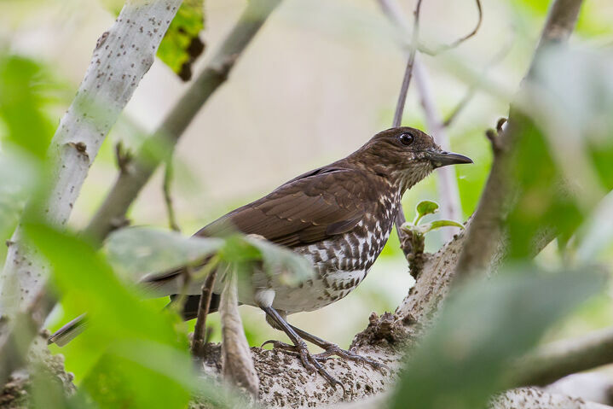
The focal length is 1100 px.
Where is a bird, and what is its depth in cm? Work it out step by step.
Location: (318, 236)
Opposite edges: (49, 341), (437, 147)
Size in pixels = √((437 − 49)² + (341 − 147)²) = 434 px
Actual size ≈ 20.0 cm
Distance from the camera = focal length × actual size ÷ size in pixels = 1100 × 20.0 ÷ 434 = 50.7 cm
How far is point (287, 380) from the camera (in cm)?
37.6
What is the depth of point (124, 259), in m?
0.232
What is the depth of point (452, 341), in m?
0.224
